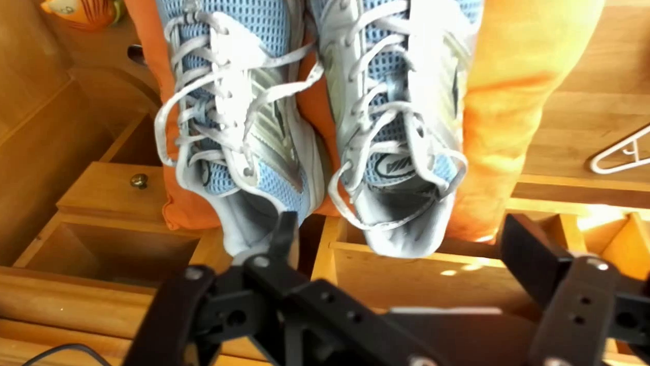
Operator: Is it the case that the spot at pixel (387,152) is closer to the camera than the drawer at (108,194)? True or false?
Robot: true
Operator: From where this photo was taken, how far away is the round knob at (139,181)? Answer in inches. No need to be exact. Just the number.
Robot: 19
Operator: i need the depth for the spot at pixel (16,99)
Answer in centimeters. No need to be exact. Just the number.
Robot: 53
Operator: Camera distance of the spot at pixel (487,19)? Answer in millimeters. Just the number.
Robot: 257
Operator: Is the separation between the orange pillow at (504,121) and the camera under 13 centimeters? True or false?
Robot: false
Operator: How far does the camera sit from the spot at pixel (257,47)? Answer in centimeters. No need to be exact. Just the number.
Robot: 23
